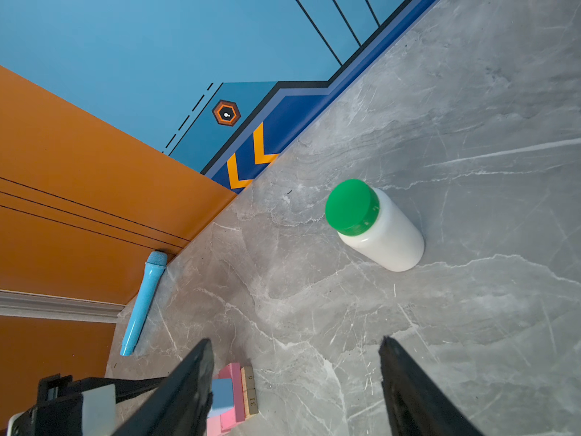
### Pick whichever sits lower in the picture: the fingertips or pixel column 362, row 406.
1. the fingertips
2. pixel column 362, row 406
2.

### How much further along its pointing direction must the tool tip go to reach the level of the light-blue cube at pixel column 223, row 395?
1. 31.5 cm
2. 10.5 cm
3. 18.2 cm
2.

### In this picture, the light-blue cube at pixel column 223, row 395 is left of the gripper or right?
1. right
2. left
2.

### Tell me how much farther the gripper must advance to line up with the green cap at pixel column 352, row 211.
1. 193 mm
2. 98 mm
2.

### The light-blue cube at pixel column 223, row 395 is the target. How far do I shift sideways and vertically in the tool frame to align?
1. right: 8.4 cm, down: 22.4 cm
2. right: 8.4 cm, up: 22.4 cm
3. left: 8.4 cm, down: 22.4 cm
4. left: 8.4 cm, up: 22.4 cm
3.

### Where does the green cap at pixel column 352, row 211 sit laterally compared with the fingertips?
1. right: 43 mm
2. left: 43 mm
1.

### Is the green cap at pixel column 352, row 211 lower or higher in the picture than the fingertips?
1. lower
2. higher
2.

